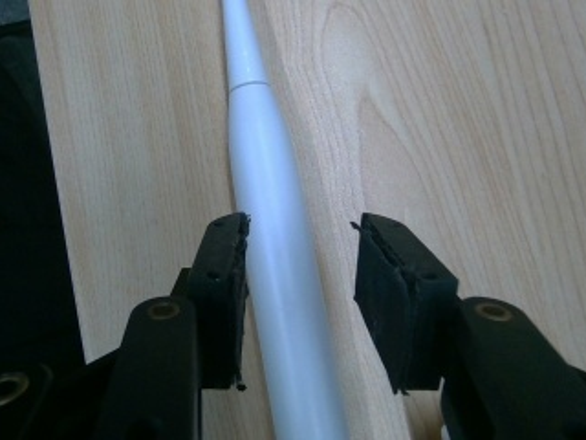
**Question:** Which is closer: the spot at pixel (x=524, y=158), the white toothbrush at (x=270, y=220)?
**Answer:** The white toothbrush at (x=270, y=220), by the look of it.

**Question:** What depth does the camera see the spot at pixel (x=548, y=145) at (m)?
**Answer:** Estimated at 0.163 meters.

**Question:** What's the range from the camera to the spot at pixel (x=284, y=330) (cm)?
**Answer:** It's 13.4 centimeters away.

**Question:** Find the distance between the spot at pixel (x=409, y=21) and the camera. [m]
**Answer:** 0.166 meters, roughly.

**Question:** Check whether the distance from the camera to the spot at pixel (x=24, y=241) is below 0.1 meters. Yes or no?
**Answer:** No.

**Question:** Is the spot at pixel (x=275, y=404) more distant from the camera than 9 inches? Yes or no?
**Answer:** No.

